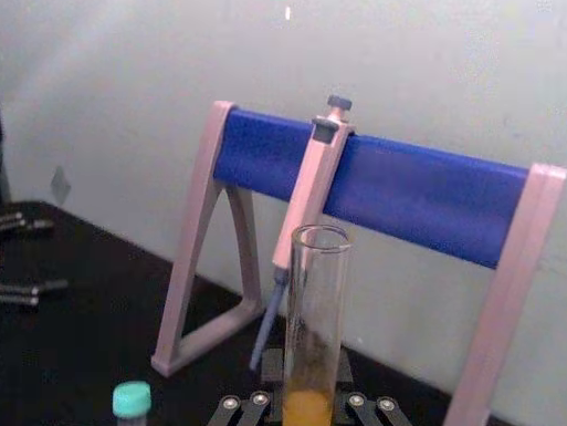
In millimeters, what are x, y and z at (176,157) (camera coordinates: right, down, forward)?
(-153, -79, 623)

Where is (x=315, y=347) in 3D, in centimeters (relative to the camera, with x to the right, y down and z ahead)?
(0.9, 3.9, 12.3)

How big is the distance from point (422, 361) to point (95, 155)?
0.595m

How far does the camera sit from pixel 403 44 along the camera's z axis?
0.407m

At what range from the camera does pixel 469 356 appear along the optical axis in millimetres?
288

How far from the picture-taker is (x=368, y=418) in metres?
0.126

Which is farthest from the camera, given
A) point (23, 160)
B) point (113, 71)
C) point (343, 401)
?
point (23, 160)

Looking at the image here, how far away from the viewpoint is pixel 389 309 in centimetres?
48.1

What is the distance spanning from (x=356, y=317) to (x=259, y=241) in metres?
0.155

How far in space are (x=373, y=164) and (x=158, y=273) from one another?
16.34 inches

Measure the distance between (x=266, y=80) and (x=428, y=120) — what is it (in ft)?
0.633

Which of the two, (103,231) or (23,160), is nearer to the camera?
(103,231)

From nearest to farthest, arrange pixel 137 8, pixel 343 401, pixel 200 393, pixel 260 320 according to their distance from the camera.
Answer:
pixel 343 401
pixel 200 393
pixel 260 320
pixel 137 8

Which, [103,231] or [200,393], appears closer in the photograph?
[200,393]

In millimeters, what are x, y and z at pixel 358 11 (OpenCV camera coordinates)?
(73, -195, 425)

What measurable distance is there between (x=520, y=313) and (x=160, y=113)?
0.517m

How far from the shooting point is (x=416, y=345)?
0.473 meters

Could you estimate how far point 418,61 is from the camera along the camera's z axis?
1.324 feet

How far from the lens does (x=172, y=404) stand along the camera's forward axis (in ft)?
1.337

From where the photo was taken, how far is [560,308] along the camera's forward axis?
0.381 m

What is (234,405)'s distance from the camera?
0.430ft

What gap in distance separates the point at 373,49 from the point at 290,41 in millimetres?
98

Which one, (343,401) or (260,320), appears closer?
(343,401)
